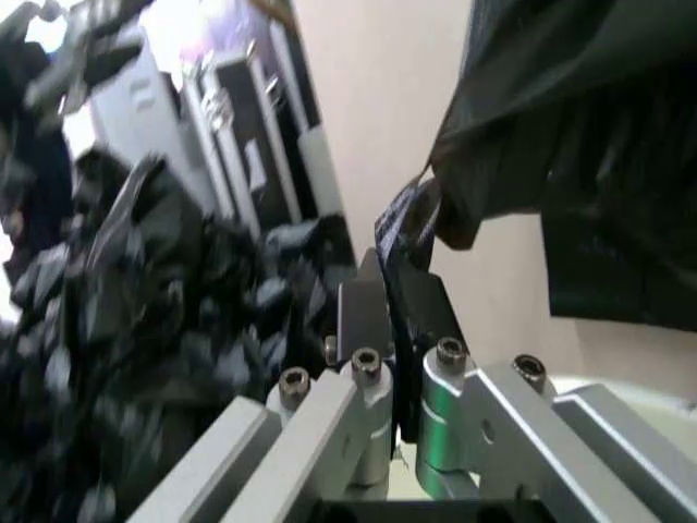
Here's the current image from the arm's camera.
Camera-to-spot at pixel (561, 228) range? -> The camera is 14.8 inches from the spot at pixel (561, 228).
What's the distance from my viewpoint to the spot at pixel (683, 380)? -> I'd estimate 13.8 inches.
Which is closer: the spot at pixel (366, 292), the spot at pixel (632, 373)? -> The spot at pixel (366, 292) is closer.
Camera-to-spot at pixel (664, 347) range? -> The depth is 14.1 inches.
